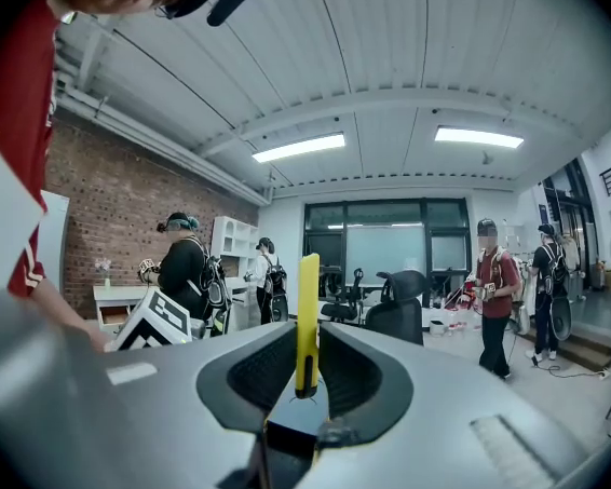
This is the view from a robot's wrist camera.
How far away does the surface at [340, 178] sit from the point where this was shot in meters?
3.04
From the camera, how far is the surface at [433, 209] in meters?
2.74
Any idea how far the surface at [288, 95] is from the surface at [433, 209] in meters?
3.22
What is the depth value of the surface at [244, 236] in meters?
3.09
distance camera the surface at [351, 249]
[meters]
3.27
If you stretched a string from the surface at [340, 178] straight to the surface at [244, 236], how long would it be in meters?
2.22
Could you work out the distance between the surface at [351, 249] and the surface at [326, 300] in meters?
1.18
